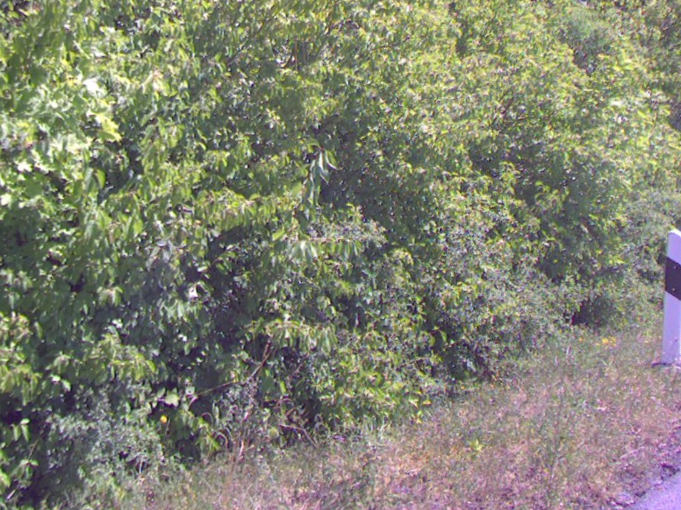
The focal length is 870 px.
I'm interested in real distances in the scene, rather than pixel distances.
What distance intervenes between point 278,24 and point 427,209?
2003 mm

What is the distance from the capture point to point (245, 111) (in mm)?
5189

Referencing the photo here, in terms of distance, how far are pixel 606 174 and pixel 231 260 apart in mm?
3876

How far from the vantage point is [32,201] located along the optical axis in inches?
151

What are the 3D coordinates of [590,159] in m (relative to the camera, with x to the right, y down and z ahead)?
(2.10, -0.82, 8.14)

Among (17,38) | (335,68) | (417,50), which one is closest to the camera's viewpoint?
(17,38)

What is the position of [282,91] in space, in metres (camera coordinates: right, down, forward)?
(-0.33, -0.92, 5.10)

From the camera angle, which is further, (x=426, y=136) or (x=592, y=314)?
(x=592, y=314)

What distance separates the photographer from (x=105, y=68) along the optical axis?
403 centimetres

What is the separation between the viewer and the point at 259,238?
17.2 ft

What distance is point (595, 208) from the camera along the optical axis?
8.99 meters

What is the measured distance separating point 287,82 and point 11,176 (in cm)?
215

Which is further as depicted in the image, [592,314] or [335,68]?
[592,314]

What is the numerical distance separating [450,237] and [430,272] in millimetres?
316

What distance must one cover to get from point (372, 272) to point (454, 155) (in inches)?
76.0

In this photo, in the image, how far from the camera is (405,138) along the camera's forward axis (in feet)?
19.6

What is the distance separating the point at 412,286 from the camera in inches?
266

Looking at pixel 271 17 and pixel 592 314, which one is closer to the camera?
pixel 271 17

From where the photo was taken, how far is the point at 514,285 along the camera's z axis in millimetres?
6328

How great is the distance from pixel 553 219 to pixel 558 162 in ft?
1.55

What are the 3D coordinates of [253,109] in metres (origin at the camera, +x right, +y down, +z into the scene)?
(-0.54, -0.88, 5.45)

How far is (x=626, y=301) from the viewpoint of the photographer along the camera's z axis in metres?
8.99

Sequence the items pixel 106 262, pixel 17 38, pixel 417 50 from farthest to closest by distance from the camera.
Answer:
pixel 417 50, pixel 106 262, pixel 17 38
